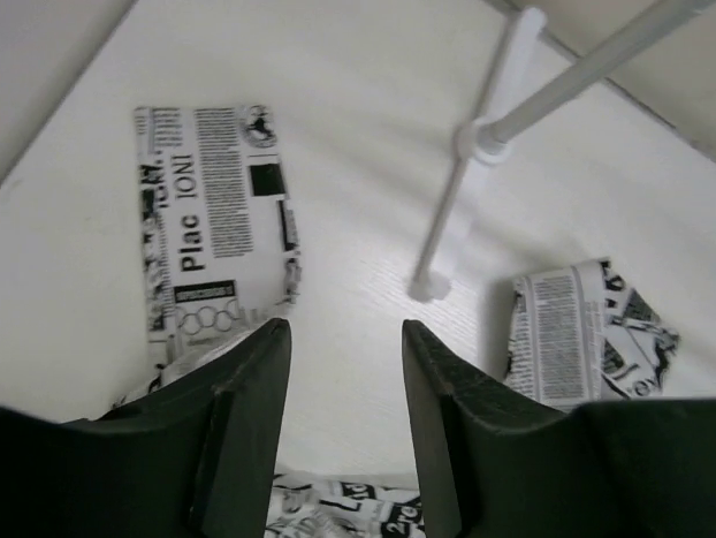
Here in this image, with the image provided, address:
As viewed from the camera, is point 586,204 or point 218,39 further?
point 586,204

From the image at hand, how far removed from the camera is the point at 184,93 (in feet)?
1.434

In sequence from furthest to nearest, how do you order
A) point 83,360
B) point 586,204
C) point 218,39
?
1. point 586,204
2. point 218,39
3. point 83,360

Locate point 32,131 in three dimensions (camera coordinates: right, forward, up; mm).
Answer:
(-292, 406, 123)

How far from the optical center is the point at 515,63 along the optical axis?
507 millimetres

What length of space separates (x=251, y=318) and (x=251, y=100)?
0.216m

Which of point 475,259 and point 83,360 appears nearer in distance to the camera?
point 83,360

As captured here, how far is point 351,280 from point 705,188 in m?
0.486

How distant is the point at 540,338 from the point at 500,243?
0.116 m

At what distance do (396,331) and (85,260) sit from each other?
295 millimetres

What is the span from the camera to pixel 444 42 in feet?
1.677

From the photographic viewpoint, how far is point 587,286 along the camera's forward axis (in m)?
0.448

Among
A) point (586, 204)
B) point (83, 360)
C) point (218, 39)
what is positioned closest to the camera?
point (83, 360)

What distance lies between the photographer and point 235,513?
85 millimetres

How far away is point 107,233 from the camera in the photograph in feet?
1.333

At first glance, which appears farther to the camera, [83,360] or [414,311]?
[414,311]

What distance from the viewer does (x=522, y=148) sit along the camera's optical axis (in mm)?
517

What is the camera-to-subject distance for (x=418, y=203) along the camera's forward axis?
47.8 centimetres

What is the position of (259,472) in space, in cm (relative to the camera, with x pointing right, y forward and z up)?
(-2.3, 10.6, -4.9)

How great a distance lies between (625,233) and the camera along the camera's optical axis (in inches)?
21.11

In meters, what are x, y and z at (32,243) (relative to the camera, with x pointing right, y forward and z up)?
(-0.283, 0.392, 0.022)

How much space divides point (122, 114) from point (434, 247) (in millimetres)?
325

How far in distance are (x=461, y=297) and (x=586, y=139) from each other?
0.258m
